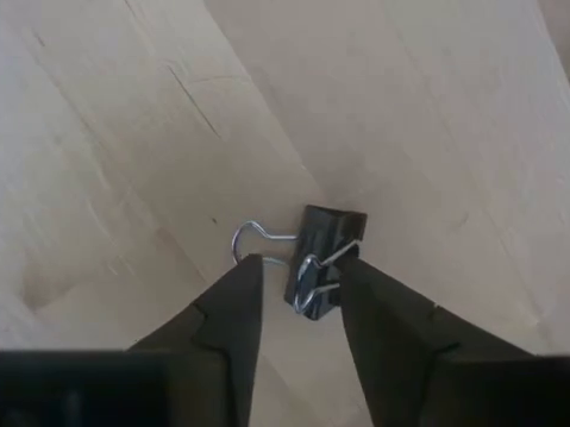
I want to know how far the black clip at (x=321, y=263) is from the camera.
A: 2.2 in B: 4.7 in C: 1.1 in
B
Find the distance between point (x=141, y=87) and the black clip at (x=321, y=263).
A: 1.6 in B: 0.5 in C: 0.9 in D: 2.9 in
D
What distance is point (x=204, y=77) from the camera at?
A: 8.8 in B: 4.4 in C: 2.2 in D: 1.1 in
B
